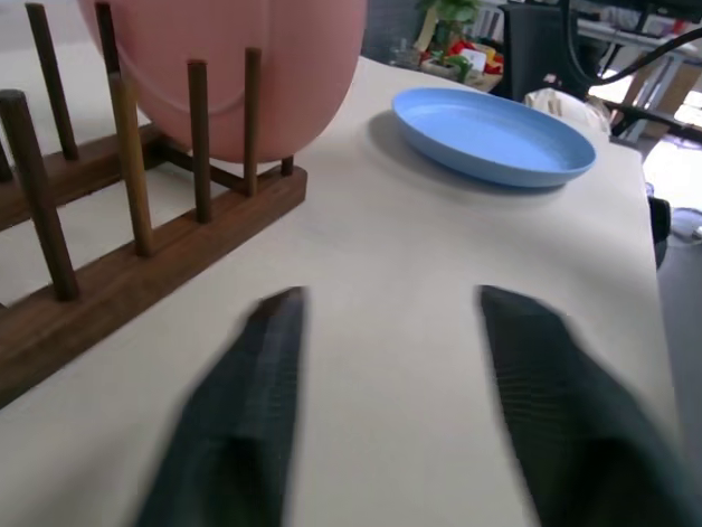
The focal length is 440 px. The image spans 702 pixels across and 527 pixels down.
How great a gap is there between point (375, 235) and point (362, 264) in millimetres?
33

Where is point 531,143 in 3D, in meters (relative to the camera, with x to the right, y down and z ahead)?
(0.192, -0.128, 0.467)

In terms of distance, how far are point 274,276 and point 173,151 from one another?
0.13m

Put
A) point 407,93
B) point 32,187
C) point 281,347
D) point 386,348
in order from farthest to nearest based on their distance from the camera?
point 407,93
point 386,348
point 32,187
point 281,347

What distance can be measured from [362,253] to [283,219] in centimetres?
5.8

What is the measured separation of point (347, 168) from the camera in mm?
360

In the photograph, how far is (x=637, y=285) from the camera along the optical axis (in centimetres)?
29.9

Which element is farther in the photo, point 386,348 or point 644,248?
point 644,248

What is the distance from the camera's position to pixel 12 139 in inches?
5.50

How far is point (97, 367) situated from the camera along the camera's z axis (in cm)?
18.3

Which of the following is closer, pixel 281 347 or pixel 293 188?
pixel 281 347

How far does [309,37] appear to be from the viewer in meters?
0.21

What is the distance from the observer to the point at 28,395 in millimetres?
168

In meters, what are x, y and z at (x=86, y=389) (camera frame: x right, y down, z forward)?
(-0.105, 0.050, 0.174)

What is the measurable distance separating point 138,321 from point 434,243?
0.18m

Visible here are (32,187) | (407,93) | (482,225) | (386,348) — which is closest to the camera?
(32,187)

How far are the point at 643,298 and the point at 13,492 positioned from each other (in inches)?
13.40

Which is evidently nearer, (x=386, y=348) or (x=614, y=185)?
(x=386, y=348)

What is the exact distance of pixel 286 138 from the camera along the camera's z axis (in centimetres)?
25.4

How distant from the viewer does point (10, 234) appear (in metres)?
0.24

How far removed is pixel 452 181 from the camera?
37.2 centimetres

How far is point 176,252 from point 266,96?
95mm

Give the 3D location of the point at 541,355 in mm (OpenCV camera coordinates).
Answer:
(33, 16, 75)
